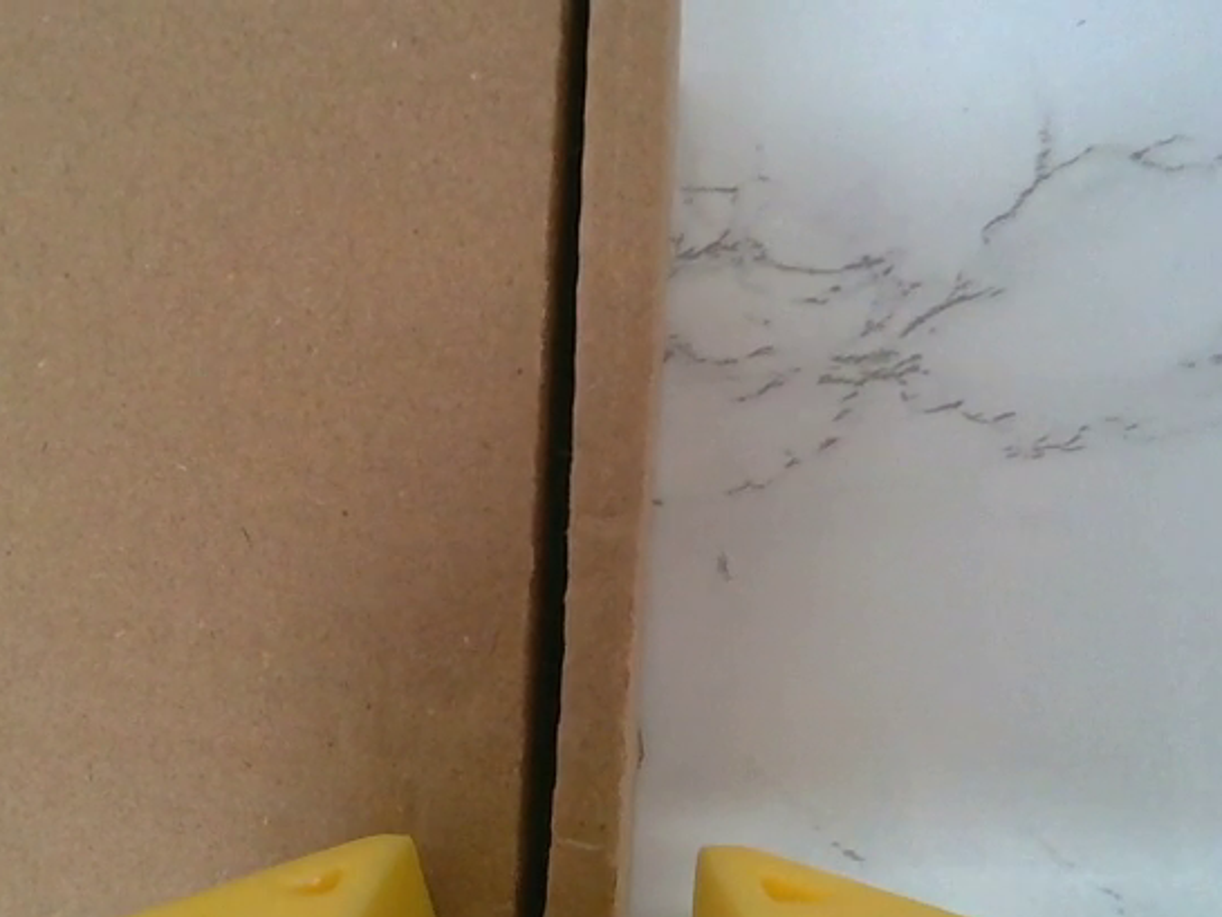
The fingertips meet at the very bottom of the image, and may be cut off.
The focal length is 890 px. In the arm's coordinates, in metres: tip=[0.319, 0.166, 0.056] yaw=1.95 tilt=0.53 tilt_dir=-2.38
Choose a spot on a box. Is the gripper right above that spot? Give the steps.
Box: at (247, 346)
Spot straight below the gripper: (554, 886)
Gap right in the image ≈ -0.033 m
Gap up in the image ≈ 0.057 m
Image right, in the arm's axes = (cos(yaw), sin(yaw)) = (cos(1.95), sin(1.95)) = (-0.370, 0.929)
Image up, in the arm's axes = (-sin(yaw), cos(yaw)) = (-0.929, -0.370)
Move = gap right × image right + gap up × image up = -0.033 × (-0.370, 0.929) + 0.057 × (-0.929, -0.370) = (-0.041, -0.052) m
Target = tip + move = (0.319, 0.166) + (-0.041, -0.052) = (0.278, 0.114) m
Length of the move = √((-0.041)² + (-0.052)²) = 0.066 m
Lined up (within 0.02 m)? 0.066 ≥ 0.02, so no
